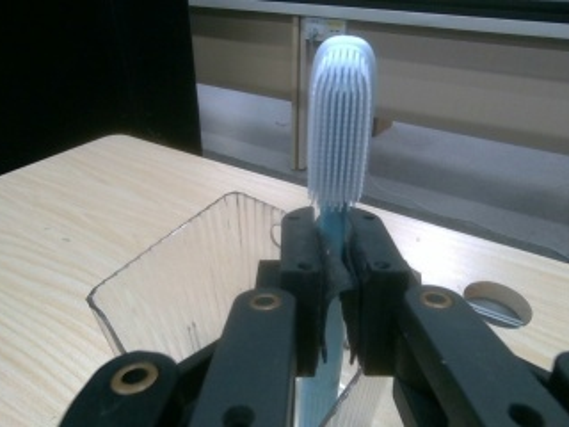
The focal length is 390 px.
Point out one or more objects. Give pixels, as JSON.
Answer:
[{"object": "clear ribbed plastic bin", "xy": [185, 287]}, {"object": "light-blue toothbrush", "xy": [340, 134]}]

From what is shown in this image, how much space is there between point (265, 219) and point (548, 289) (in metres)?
0.254

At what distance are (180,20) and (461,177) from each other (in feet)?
4.170

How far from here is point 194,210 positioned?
40.2 centimetres

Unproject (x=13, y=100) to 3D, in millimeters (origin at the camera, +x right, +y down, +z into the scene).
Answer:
(-683, -285, 981)

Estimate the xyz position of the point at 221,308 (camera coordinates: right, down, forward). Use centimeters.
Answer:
(-3.7, 5.6, 22.7)

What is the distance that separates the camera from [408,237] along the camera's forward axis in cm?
36.3

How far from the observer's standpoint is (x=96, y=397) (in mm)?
52

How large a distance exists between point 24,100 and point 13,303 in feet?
3.012

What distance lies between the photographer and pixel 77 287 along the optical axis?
31.1 centimetres

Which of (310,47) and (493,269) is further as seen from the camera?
(310,47)

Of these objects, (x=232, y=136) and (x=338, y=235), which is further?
(x=232, y=136)

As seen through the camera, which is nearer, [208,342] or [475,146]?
[208,342]

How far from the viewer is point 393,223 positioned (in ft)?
1.250

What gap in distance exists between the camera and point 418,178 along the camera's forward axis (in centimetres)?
166.0

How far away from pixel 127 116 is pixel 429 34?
101.4cm

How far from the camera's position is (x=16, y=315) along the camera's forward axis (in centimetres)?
28.7

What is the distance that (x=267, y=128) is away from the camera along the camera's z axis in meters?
2.130
